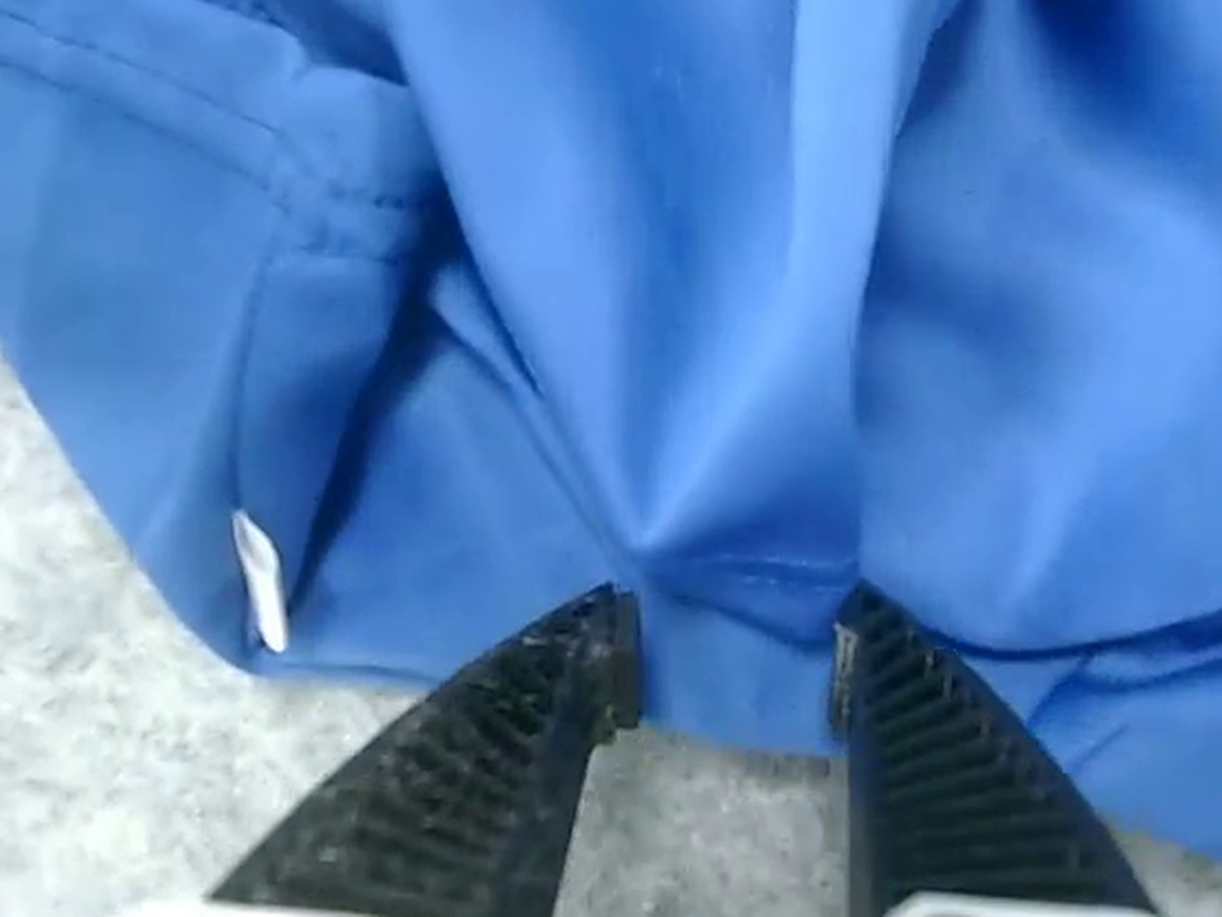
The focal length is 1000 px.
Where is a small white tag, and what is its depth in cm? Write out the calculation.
Position in the image: (257, 581)
Opposite edges: (251, 519), (278, 651)
Apparent size = √((278 − 251)² + (651 − 519)²) = 135 px
Real size ≈ 2.0 cm
Distance from the camera = focal length × real size ÷ apparent size = 1000 × 2.0 ÷ 135 = 14.8 cm
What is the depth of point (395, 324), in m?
0.139
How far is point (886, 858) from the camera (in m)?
0.088
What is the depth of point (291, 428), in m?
0.138
